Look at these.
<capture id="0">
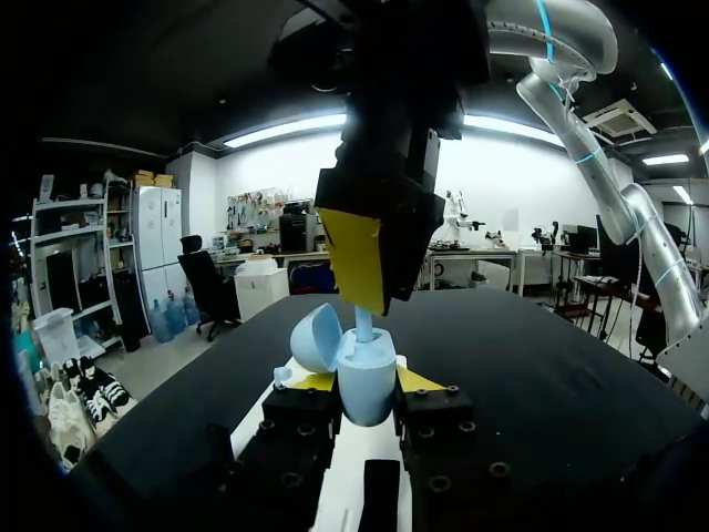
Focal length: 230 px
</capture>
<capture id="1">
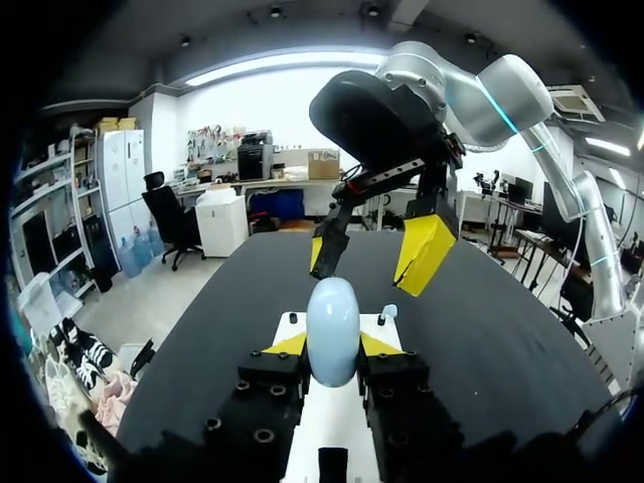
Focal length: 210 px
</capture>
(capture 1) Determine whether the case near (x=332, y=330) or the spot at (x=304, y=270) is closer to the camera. the case near (x=332, y=330)
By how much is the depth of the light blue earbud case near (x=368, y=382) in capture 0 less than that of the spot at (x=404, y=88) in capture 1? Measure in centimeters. 5 cm
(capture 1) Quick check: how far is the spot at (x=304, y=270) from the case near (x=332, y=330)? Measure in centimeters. 35 cm
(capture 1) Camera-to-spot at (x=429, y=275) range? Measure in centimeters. 10 cm
